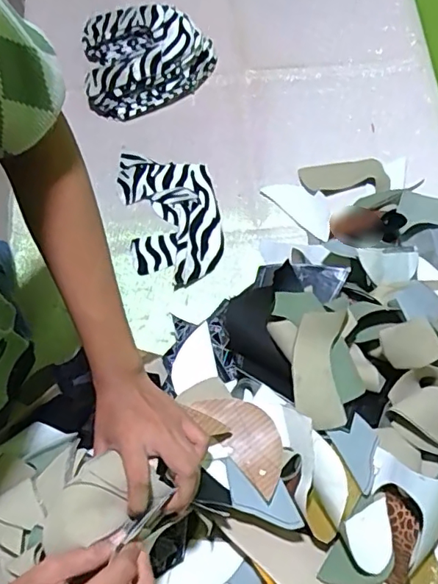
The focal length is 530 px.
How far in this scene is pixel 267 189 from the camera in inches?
28.26

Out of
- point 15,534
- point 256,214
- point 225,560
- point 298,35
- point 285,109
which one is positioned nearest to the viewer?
point 15,534

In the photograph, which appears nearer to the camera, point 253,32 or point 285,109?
point 285,109

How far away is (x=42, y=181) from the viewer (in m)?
0.432

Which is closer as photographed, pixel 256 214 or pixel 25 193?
pixel 25 193

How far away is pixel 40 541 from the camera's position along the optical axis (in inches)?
15.71

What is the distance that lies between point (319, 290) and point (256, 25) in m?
0.500

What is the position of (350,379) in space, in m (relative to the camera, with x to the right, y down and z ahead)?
(0.134, 0.089, 0.542)

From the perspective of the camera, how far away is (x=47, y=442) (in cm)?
47.0

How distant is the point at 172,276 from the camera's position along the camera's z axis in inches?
26.31

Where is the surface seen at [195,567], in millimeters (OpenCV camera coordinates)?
(-22, 256, 487)

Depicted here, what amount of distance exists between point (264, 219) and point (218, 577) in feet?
1.397

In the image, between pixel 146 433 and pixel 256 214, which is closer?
pixel 146 433

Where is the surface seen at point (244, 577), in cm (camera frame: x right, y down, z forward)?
(2.3, 25.8, 47.2)

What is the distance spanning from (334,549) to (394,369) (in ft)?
0.663

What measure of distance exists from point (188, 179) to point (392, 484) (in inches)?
17.68

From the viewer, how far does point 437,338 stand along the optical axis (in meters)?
0.539

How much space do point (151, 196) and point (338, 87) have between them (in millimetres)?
331

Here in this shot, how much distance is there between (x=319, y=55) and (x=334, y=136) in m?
0.154

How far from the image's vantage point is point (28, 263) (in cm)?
70.9

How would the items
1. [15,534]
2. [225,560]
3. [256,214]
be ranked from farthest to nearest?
1. [256,214]
2. [225,560]
3. [15,534]

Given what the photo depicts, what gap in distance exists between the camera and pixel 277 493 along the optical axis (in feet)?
1.538

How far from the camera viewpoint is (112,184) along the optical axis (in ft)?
2.355
